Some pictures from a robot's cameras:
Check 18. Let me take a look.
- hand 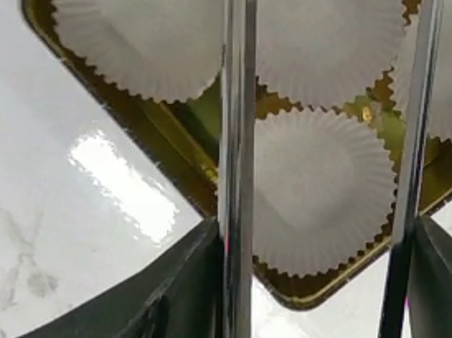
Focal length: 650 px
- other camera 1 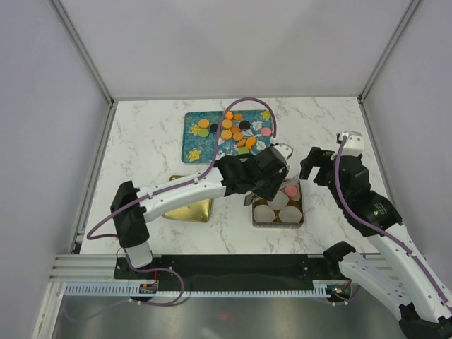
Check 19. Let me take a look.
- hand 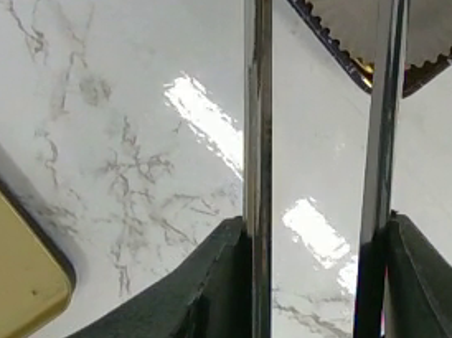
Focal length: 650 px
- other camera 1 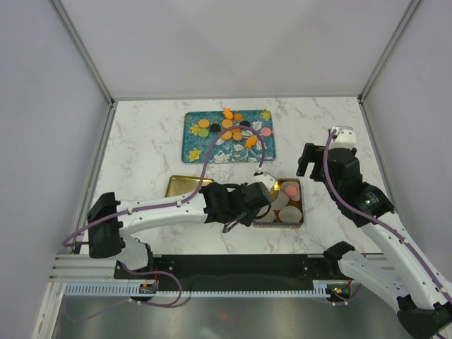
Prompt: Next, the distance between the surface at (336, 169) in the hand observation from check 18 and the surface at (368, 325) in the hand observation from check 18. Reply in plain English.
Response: 100 mm

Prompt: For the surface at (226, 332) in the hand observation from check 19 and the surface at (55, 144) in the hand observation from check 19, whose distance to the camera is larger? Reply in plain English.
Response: The surface at (55, 144) in the hand observation from check 19 is further away.

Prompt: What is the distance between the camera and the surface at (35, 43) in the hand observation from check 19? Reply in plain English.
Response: I'd estimate 281 mm.

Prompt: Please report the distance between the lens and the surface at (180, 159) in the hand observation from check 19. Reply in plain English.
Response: Around 285 mm.

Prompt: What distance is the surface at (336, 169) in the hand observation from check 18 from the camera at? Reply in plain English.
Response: 276 mm from the camera.

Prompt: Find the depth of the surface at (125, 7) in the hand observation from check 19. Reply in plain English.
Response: Looks like 271 mm.

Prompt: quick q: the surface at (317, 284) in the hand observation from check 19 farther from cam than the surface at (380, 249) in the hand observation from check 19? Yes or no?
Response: yes

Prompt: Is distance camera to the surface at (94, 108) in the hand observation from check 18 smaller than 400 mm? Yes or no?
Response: yes

